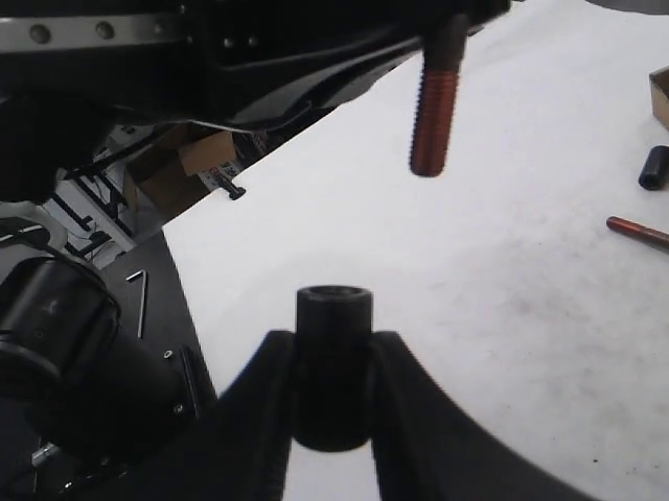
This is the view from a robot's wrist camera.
At what distance from the camera does the point at (381, 425) appear, in cm?
10.1
Calculate the distance from the point at (474, 313) to the point at (381, 425). [cm]
30.1
Could you estimate how far the point at (474, 313) is from the camera, in cm?
38.5
Farther one, the point at (82, 244) or the point at (152, 396)?
point at (82, 244)
Give the depth of the point at (476, 338) relative to the camera. [cm]
36.9
Estimate how far from the lens the point at (347, 267) is. [cm]
48.6
